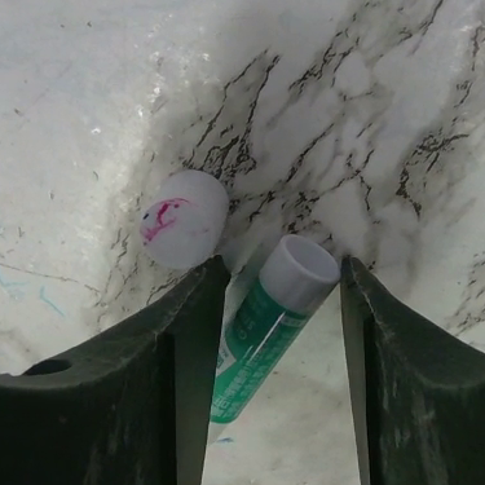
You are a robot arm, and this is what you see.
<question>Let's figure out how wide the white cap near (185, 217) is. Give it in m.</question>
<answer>0.019</answer>
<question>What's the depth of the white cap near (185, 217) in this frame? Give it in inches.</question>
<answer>5.0</answer>
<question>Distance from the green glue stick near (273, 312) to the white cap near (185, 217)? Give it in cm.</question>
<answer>3.6</answer>
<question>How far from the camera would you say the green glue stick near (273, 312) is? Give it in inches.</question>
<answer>5.5</answer>
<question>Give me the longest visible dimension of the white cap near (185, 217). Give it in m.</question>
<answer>0.027</answer>
